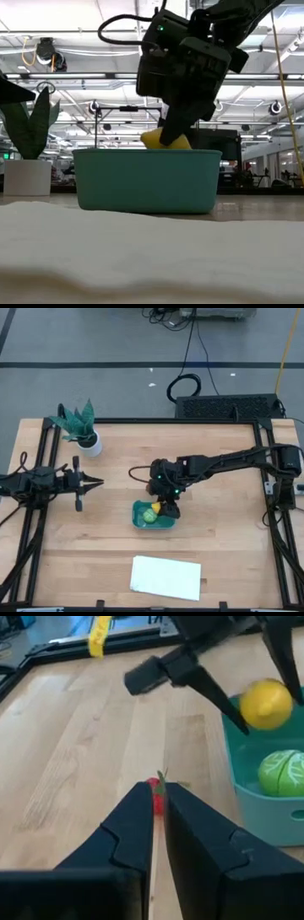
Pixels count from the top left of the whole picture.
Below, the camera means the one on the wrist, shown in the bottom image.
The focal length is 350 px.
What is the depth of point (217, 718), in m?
0.424
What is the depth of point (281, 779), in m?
0.266
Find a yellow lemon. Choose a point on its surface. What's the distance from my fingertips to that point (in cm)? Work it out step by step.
Where the fingertips would meet: at (160, 801), depth ~ 11.0 cm
Yellow lemon: at (265, 704), depth ~ 26.7 cm
Forward = object depth - fingertip depth = 26.7 - 11.0 = 15.7 cm
Right of the fingertips ~ 9.6 cm
Down from the fingertips ~ -4.6 cm
Total distance = sqrt(forward**2 + right**2 + down**2) = sqrt(15.7**2 + 9.6**2 + (-4.6)**2) = 19.0 cm
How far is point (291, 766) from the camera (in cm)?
26.5
